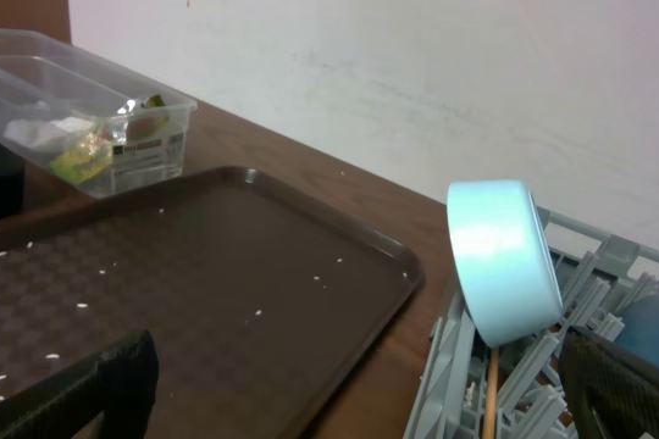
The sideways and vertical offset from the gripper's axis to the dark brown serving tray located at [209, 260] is 14 cm left and 12 cm down.
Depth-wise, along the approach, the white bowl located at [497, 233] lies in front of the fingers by 14 cm.
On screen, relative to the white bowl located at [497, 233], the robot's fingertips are lower.
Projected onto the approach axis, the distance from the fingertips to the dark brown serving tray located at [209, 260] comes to 25 cm.
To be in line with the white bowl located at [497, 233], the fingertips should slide 8 cm right.
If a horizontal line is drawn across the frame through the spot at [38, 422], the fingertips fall above it.
